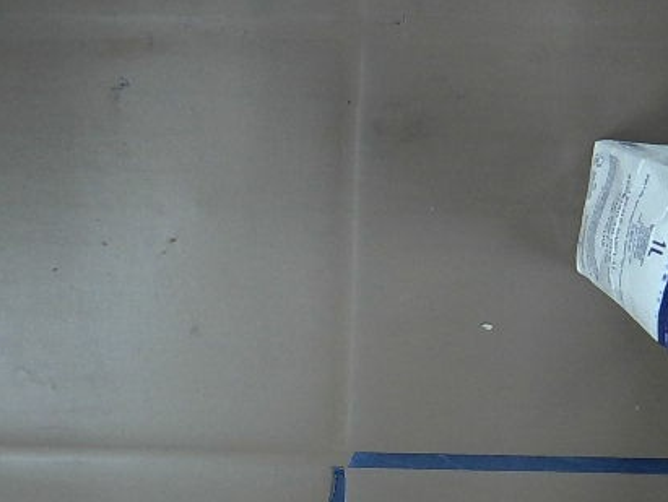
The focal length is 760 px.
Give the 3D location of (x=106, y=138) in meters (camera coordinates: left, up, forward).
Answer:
(0.118, 0.058, 0.391)

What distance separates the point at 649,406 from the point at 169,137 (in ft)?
0.999

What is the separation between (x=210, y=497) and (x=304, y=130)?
222 millimetres

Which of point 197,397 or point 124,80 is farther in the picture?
point 197,397

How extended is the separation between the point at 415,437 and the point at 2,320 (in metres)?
0.242

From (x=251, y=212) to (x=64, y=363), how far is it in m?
0.138

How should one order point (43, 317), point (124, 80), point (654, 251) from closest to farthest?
point (654, 251)
point (124, 80)
point (43, 317)

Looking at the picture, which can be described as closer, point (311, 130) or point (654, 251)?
point (654, 251)

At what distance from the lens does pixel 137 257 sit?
406 mm

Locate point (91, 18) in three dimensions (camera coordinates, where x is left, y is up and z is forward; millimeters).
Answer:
(121, 116, 377)

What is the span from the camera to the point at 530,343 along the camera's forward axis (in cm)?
42.1

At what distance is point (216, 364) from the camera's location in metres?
0.422

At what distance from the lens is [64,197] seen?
0.398m

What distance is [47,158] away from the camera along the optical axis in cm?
39.3

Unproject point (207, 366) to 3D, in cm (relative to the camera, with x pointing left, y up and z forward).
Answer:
(7.1, -6.5, 42.2)

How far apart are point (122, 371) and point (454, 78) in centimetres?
24.0

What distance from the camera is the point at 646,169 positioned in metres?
0.330

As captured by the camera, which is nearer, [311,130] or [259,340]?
[311,130]

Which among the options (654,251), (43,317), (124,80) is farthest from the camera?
(43,317)

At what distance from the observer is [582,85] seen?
38.8 cm

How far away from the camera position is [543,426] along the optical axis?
43.3 cm

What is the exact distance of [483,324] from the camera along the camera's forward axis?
41.8 cm

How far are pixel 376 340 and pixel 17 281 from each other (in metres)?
0.200
